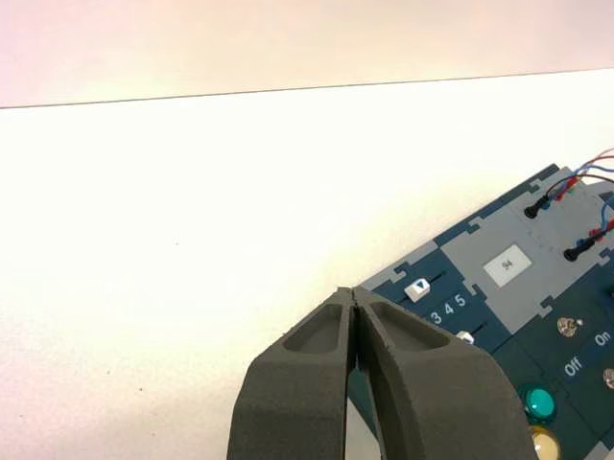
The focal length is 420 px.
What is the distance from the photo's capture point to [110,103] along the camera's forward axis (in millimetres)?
512

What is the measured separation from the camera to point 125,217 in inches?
17.29

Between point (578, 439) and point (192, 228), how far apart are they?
38.9 centimetres

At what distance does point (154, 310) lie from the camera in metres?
0.397

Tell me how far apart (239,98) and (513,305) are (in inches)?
15.88

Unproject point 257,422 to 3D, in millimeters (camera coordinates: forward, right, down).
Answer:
(66, -8, 31)

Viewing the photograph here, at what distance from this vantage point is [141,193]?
0.455 m

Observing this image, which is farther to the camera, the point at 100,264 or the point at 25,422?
the point at 100,264

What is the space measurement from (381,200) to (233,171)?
175 mm

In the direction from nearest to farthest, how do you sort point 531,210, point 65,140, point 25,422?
point 25,422, point 531,210, point 65,140

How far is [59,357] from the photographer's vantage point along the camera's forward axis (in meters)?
0.367

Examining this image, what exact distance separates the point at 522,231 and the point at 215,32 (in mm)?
383

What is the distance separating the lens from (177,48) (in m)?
0.463

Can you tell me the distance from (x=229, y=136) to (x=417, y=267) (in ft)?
0.927

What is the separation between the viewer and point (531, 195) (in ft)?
1.363

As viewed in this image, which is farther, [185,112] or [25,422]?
[185,112]

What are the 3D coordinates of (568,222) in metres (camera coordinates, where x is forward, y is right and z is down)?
(0.404, 0.263, -0.007)

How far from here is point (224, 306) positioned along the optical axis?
1.335ft

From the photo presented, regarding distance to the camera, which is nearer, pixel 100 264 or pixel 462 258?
pixel 462 258

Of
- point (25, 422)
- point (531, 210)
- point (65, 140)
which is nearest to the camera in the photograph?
point (25, 422)

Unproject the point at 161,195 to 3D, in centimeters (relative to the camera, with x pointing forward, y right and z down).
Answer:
(45.6, -15.7, -3.7)

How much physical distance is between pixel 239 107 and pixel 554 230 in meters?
0.390

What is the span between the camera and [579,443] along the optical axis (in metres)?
0.302
